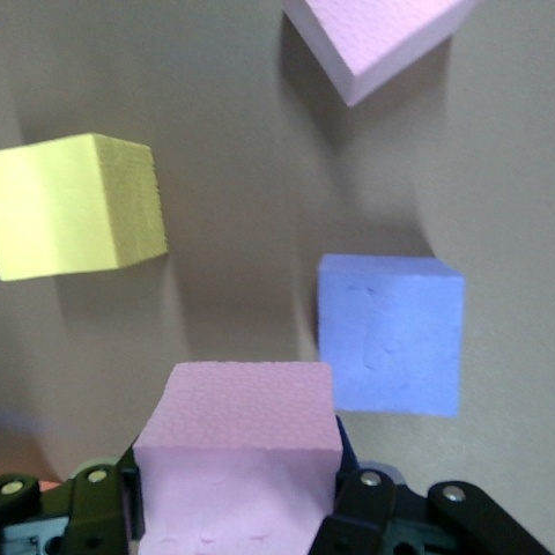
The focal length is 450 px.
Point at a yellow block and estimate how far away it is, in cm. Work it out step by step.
Pixel: (69, 207)
Edges: (57, 139), (81, 272)
Size in the image = sqrt((81 - 57)^2 + (272 - 139)^2) = 135 px
Real size: about 5.8 cm
Distance from the camera = focal length * real size / size in the image = 450 * 5.8 / 135 = 19.3 cm
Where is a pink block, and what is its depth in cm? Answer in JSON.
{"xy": [238, 457], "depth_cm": 11.9}
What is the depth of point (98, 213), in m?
0.194
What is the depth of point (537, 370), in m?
0.238
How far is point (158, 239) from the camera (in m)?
0.244
